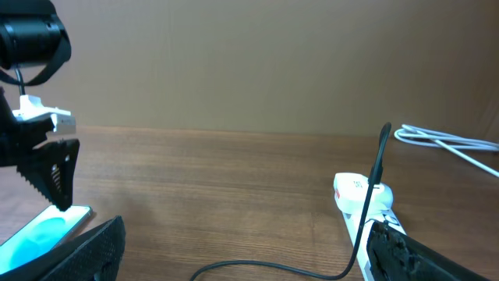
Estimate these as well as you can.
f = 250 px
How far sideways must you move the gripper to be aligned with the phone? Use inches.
left 10.3
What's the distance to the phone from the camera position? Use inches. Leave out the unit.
13.1
